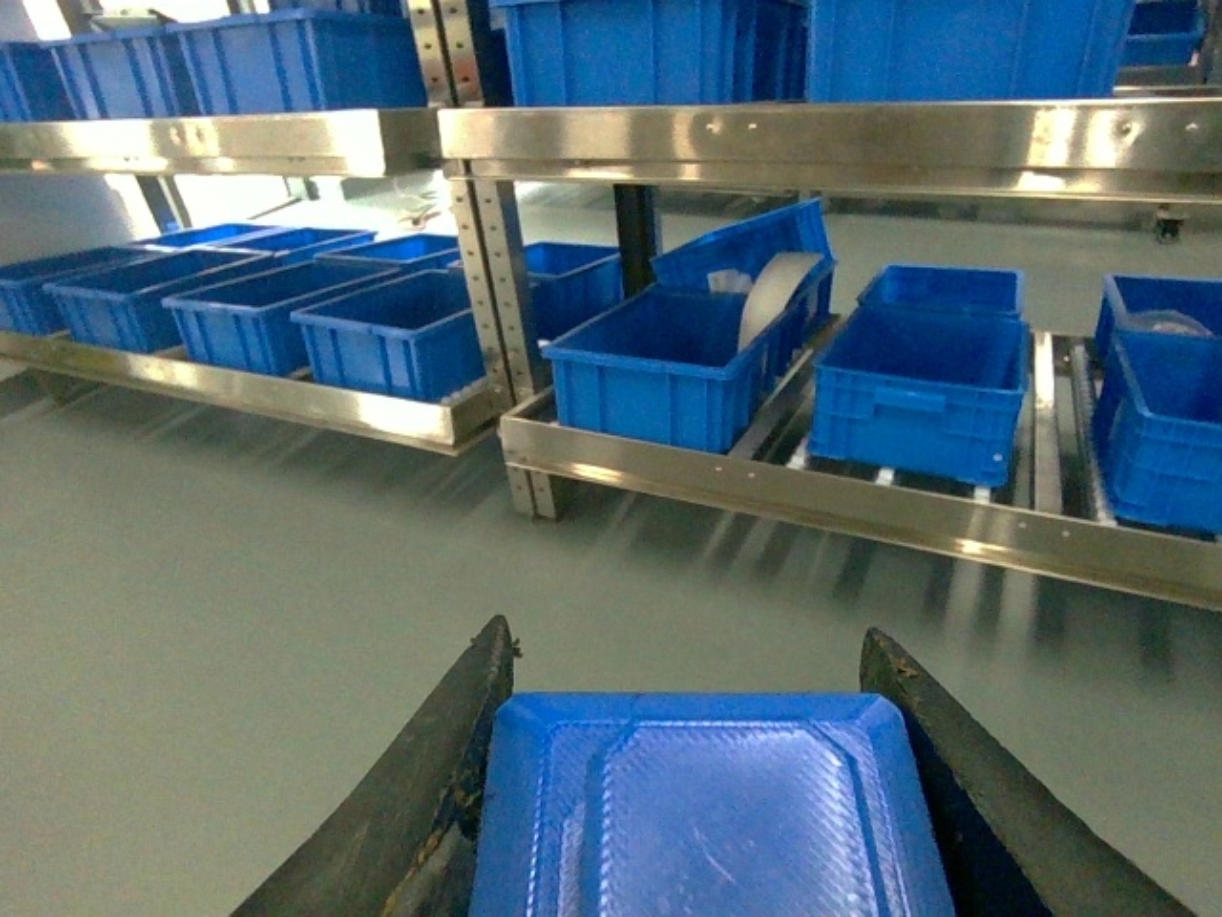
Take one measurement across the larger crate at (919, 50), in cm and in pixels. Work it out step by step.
Physical span ≈ 32.4 cm
Edge pixels: (810, 50), (1119, 50)
Span in pixels = 1119 − 810 = 309 px
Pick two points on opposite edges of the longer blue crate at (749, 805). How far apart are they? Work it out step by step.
Physical span ≈ 3.8 cm
Edge pixels: (484, 805), (925, 805)
Span in pixels = 925 − 484 = 441 px
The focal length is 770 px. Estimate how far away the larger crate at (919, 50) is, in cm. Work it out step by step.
Distance from the camera = focal length × physical span ÷ span in pixels = 770 × 32.4 ÷ 309 = 80.7 cm
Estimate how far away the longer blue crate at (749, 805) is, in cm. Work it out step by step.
Distance from the camera = focal length × physical span ÷ span in pixels = 770 × 3.8 ÷ 441 = 6.6 cm
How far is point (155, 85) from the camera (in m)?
1.474
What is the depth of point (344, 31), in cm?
128.6
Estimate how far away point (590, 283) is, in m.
2.010
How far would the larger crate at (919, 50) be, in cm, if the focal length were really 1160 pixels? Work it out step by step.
Distance from the camera = focal length × physical span ÷ span in pixels = 1160 × 32.4 ÷ 309 = 121.6 cm
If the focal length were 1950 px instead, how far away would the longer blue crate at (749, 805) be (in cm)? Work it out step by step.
Distance from the camera = focal length × physical span ÷ span in pixels = 1950 × 3.8 ÷ 441 = 16.8 cm
